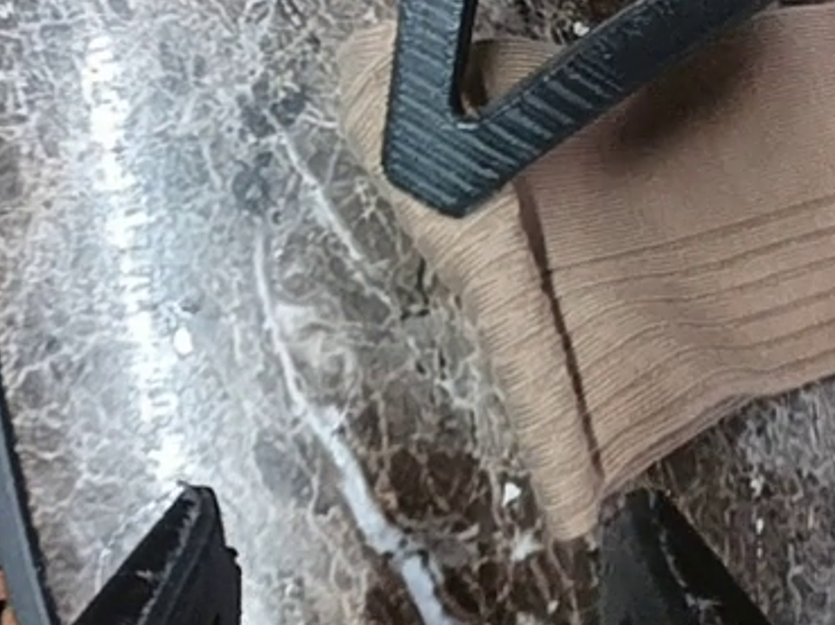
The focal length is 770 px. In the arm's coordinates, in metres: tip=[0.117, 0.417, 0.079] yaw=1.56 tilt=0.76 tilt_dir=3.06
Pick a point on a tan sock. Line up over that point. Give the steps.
Tan sock: at (693, 260)
Going straight down, the gripper lands at: (402, 471)
Gap right in the picture ≈ 0.057 m
Gap up in the picture ≈ 0.040 m
Picture right, in the arm's axes = (cos(yaw), sin(yaw)) = (cos(1.56), sin(1.56)) = (0.011, 1.000)
Picture up, in the arm's axes = (-sin(yaw), cos(yaw)) = (-1.000, 0.011)
Move = gap right × picture right + gap up × picture up = 0.057 × (0.011, 1.000) + 0.040 × (-1.000, 0.011) = (-0.039, 0.057) m
New position = tip + move = (0.117, 0.417) + (-0.039, 0.057) = (0.078, 0.474) m
Distance to move = √((-0.039)² + 0.057²) = 0.069 m
Lined up before moving (within 0.02 m)? 0.069 ≥ 0.02, so no
